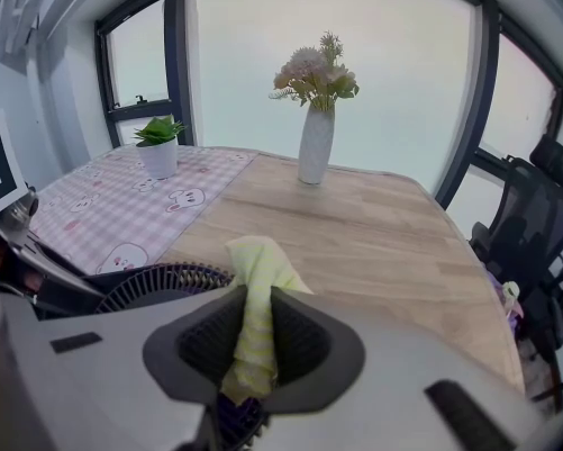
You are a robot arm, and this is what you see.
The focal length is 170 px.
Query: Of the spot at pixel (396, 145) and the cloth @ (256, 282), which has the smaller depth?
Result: The cloth @ (256, 282).
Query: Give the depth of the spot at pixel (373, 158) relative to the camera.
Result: It's 86.7 cm away.
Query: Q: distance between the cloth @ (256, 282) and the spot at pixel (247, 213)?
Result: Roughly 21.6 cm in a straight line.
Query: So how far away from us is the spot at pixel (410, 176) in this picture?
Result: It's about 87.6 cm away.
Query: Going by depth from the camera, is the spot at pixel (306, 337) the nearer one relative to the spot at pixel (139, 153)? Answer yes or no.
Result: yes
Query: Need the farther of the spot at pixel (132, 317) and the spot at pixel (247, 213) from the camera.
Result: The spot at pixel (247, 213) is more distant.
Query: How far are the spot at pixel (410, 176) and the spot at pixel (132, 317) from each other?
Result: My estimate is 121.8 cm.
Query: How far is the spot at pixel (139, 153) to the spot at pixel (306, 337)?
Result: approx 49.2 cm
